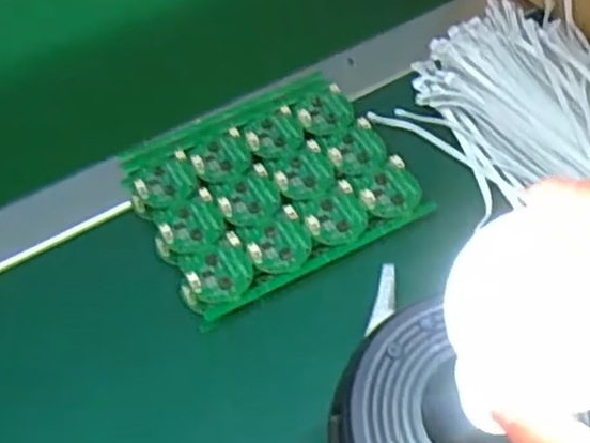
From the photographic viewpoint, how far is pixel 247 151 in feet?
1.47

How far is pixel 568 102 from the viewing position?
0.44m

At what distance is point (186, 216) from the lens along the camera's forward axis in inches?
16.56

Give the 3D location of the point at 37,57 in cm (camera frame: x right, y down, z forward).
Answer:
(-31.6, -20.2, 93.6)

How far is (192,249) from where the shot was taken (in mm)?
408

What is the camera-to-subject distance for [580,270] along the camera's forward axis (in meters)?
0.22

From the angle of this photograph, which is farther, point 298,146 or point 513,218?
point 298,146

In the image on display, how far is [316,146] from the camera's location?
1.478 ft

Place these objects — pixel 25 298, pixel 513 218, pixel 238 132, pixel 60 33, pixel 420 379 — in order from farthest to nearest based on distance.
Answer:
1. pixel 60 33
2. pixel 238 132
3. pixel 25 298
4. pixel 420 379
5. pixel 513 218

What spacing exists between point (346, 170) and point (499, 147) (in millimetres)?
93

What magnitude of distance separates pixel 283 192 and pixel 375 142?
0.213 feet

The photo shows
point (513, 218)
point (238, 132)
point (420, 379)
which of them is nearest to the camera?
point (513, 218)

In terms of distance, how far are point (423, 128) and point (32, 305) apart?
24.9 cm

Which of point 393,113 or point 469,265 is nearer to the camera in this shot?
point 469,265

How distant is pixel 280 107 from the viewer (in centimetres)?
47.0

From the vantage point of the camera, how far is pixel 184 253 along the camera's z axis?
410mm

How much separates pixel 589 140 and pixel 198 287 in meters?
0.23

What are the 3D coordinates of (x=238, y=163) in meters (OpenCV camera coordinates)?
(-0.033, -0.034, 0.441)

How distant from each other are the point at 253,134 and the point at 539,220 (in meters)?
0.25

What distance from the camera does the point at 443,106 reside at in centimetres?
46.7

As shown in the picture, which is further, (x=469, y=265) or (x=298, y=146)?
(x=298, y=146)

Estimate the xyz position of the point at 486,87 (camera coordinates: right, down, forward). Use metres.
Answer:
(0.115, -0.081, 0.457)

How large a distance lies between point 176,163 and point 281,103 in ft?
0.26
